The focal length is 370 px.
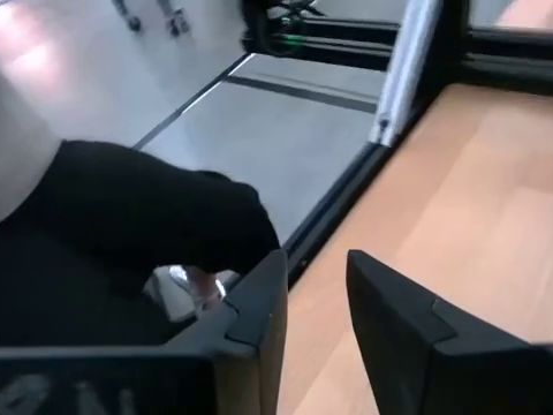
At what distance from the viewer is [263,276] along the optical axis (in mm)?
83

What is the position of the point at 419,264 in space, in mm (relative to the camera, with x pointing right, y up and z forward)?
(95, -38, 242)

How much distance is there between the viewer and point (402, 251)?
0.252m

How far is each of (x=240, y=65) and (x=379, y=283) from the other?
2124 millimetres

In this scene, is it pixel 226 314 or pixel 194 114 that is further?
pixel 194 114

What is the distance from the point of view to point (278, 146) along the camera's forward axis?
1.484 m

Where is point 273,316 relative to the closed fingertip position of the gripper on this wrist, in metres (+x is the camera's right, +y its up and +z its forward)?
(-0.014, -0.001, -0.043)

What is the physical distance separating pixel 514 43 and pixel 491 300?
0.262 m

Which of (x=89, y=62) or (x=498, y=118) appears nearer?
(x=498, y=118)

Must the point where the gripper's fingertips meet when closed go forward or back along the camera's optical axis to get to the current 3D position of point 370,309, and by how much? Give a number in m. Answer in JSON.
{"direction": "back", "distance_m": 0.024}

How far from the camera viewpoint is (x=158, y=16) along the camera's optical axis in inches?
90.25

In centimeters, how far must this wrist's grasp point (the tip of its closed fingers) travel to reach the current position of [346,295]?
14.3

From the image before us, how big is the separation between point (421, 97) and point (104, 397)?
14.10 inches

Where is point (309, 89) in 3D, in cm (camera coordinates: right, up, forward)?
(15.3, 54.5, 169.9)

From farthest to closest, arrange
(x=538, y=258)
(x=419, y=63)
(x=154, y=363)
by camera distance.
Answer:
(x=419, y=63) > (x=538, y=258) > (x=154, y=363)

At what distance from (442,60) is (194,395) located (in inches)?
15.38

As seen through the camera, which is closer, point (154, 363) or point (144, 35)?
point (154, 363)

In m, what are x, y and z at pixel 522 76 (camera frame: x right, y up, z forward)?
(0.220, 0.117, 0.321)

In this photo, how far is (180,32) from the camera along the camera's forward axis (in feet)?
7.635

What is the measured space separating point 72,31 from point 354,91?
64.12 inches

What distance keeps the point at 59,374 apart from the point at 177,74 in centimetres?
226.9

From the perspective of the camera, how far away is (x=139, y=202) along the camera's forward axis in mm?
558

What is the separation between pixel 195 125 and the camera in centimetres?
175.5

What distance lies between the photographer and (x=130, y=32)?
7.349ft

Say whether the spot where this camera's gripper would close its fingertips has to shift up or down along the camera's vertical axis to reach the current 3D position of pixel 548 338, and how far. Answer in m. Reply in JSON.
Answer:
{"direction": "down", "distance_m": 0.052}

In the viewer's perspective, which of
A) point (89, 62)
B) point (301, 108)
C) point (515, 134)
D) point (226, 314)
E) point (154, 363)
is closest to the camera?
point (154, 363)

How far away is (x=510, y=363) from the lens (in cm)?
4.1
